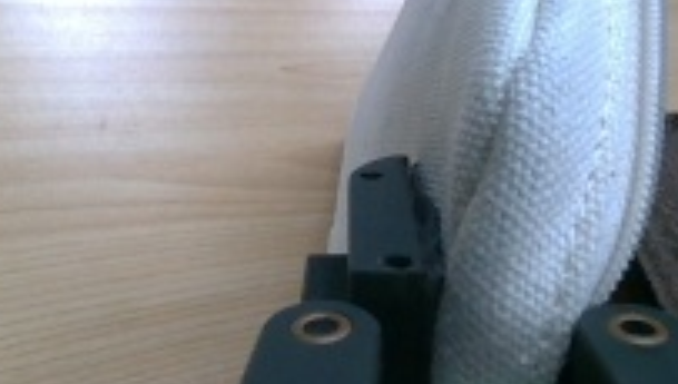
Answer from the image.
Looking through the camera, pixel (58, 108) is about 256 mm away.
The estimated depth of pixel (105, 212) from the camera is 227 mm.
From the viewpoint of this photo, pixel (228, 188) is 249 mm away.
The direct distance between pixel (38, 272) and pixel (228, 188) works out to 68 mm.
The camera is separated from pixel (108, 212) by 227 mm.
Checking pixel (38, 272) against pixel (108, 15), the one with less depth is pixel (38, 272).
